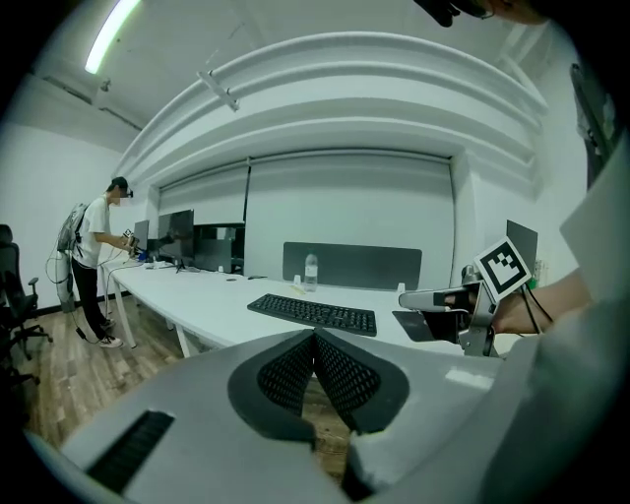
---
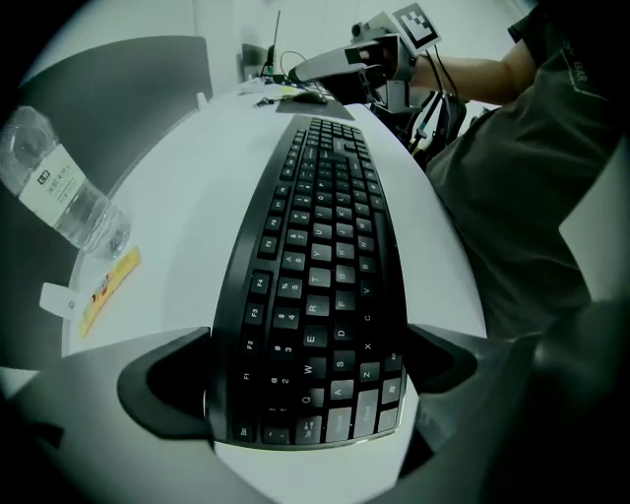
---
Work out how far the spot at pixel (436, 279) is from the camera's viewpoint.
About 15.0 cm.
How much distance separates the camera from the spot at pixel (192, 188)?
About 15.9 cm.
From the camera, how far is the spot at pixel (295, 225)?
About 11.9 cm.
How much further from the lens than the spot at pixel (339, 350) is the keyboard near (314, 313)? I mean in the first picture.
About 40.2 cm.
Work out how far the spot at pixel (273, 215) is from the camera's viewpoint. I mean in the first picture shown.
About 121.5 cm.
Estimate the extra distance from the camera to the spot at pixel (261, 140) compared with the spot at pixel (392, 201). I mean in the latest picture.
About 3.4 cm.
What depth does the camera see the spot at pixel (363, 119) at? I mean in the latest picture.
About 36.4 cm.
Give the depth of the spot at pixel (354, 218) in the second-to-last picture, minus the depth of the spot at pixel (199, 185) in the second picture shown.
91.1 cm.
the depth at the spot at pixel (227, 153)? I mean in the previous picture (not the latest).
About 111.8 cm.
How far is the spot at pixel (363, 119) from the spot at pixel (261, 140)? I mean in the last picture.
About 35.6 cm.
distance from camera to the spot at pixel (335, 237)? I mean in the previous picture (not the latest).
About 110.9 cm.
